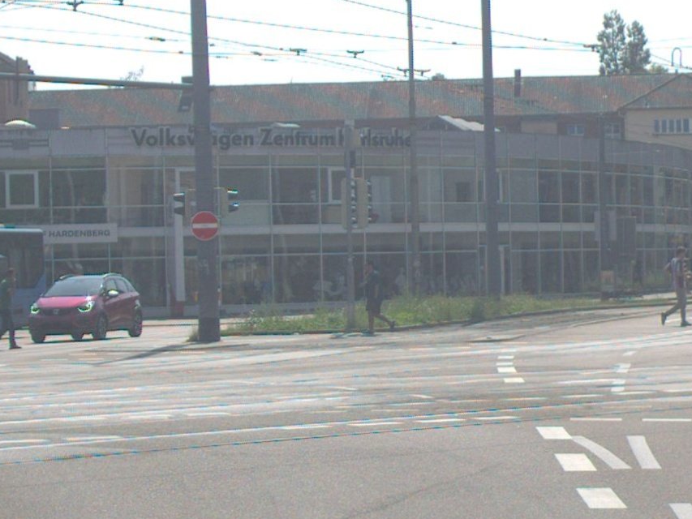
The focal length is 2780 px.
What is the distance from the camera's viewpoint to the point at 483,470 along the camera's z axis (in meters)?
21.2

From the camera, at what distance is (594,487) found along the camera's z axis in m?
19.9

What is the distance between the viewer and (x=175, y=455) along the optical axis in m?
22.8

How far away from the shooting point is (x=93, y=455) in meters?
22.6

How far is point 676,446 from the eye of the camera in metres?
23.4
